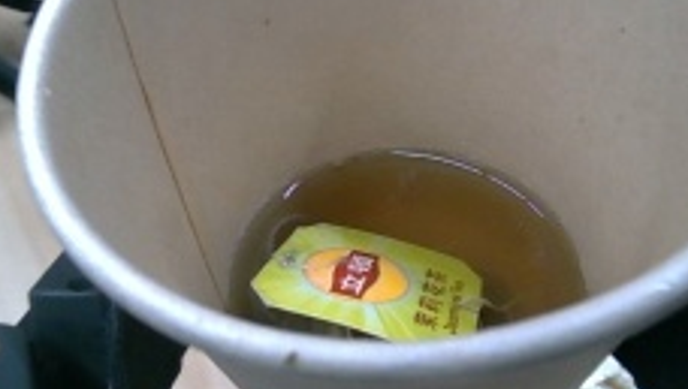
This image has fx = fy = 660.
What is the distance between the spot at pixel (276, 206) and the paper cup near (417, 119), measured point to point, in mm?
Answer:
about 33 mm
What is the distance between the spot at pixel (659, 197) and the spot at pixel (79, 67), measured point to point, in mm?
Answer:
about 72 mm
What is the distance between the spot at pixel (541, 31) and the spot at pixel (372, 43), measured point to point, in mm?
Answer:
about 30 mm
